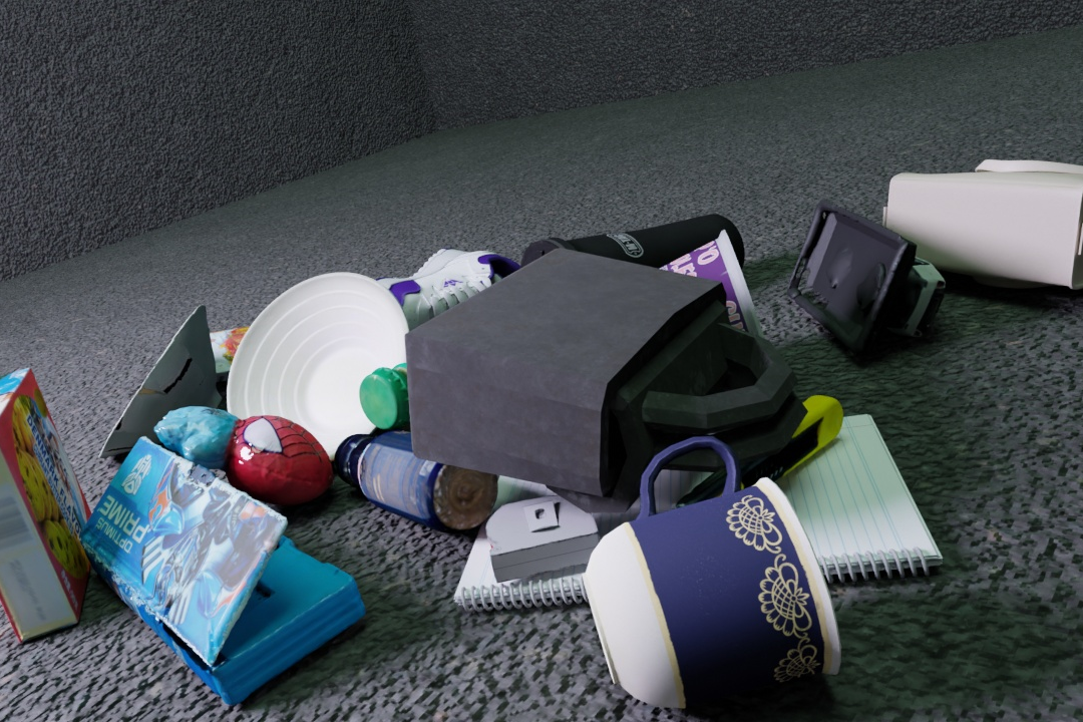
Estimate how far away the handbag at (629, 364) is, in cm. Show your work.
Edges: (406, 341), (797, 428)
Actual span ≈ 24.2 cm
Span in pixels = sqrt((797 - 406)^2 + (428 - 341)^2) = 401 px
Focal length ≈ 920 px
Depth = focal length * actual span / span in pixels = 920 * 24.2 / 401 = 55.5 cm
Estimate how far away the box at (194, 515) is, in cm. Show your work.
Edges: (129, 452), (321, 646)
Actual span ≈ 17.0 cm
Span in pixels = sqrt((321 - 129)^2 + (646 - 452)^2) = 273 px
Depth = focal length * actual span / span in pixels = 920 * 17.0 / 273 = 57.3 cm
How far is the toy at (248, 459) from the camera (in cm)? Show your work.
Edges: (172, 410), (322, 494)
Actual span ≈ 12.6 cm
Span in pixels = sqrt((322 - 172)^2 + (494 - 410)^2) = 172 px
Depth = focal length * actual span / span in pixels = 920 * 12.6 / 172 = 67.4 cm
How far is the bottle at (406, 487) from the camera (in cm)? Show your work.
Edges: (340, 443), (488, 517)
Actual span ≈ 11.1 cm
Span in pixels = sqrt((488 - 340)^2 + (517 - 443)^2) = 165 px
Depth = focal length * actual span / span in pixels = 920 * 11.1 / 165 = 61.9 cm
